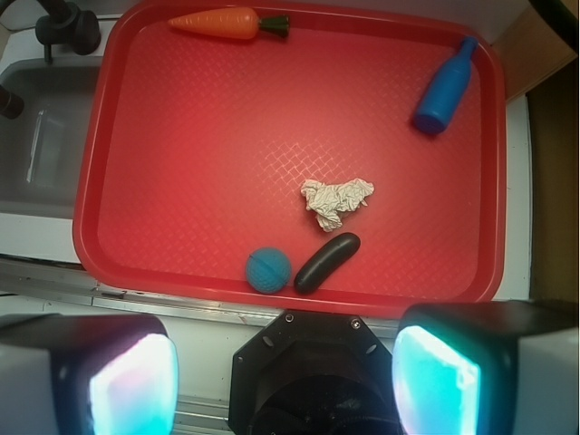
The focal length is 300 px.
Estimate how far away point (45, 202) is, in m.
0.319
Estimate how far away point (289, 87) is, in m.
0.310
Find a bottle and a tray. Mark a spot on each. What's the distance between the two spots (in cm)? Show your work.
Bottle: pixel (445, 89), depth ~ 28.5 cm
Tray: pixel (180, 136), depth ~ 30.7 cm
Offset in the image plane ~ 27.0 cm
Depth offset = 30.7 - 28.5 = 2.2 cm
Straight-line distance = sqrt(offset in the image plane**2 + depth offset**2) = sqrt(27.0**2 + 2.2**2) = 27.1 cm
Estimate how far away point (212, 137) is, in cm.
30.6
